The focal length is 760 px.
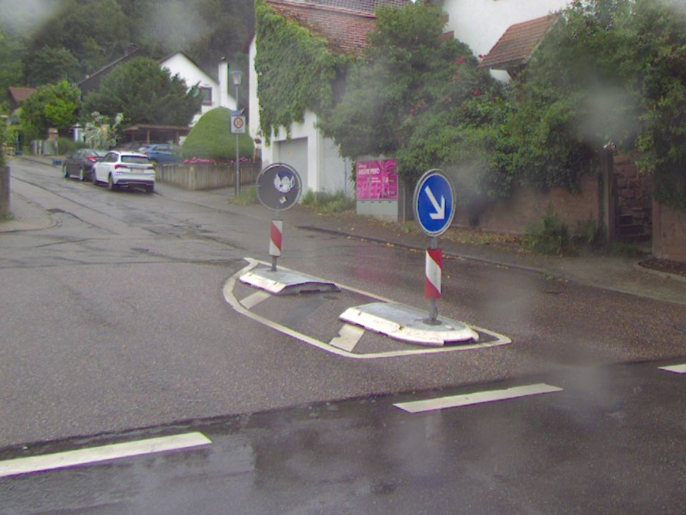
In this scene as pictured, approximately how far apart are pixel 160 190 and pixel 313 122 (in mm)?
10476

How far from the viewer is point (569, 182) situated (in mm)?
15530

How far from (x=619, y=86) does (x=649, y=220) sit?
313 centimetres

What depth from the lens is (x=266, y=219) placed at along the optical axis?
1085 cm

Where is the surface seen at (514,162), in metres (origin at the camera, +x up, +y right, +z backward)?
(1.97, 3.69, -16.26)

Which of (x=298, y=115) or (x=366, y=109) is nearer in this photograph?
(x=366, y=109)

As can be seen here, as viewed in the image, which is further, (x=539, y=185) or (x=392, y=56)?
(x=392, y=56)

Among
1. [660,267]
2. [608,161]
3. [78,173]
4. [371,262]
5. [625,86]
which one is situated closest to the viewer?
[371,262]

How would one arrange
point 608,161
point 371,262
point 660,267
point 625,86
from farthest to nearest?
1. point 608,161
2. point 660,267
3. point 625,86
4. point 371,262

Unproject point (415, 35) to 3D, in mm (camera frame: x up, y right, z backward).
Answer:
(5711, 1935, -19993)

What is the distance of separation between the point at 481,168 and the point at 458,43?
4.68m

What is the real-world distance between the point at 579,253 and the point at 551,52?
3.67 metres

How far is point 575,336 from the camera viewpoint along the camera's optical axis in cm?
1550

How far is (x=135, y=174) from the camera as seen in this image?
29823mm

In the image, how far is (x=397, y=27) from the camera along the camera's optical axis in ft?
63.5

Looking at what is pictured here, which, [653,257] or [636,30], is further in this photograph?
[653,257]

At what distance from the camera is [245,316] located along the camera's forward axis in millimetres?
10704

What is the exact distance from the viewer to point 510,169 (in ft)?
54.4

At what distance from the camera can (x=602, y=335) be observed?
49.8 ft

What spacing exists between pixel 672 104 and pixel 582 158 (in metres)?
3.21

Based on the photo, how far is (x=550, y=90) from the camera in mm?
12987

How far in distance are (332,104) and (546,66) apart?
9.43 m

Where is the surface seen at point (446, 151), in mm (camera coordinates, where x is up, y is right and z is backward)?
(2366, 2399, -17484)
